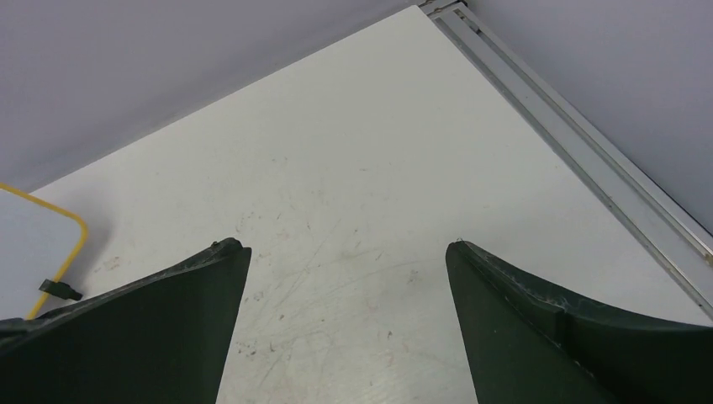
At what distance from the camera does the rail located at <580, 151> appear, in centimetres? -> 36.0 cm
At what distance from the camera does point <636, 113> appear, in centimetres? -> 33.6 cm
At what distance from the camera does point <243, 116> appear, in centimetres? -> 51.5 cm
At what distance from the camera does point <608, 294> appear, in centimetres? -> 28.4 cm
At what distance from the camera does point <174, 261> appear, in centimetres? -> 42.0 cm
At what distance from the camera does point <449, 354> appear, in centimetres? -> 29.4 cm
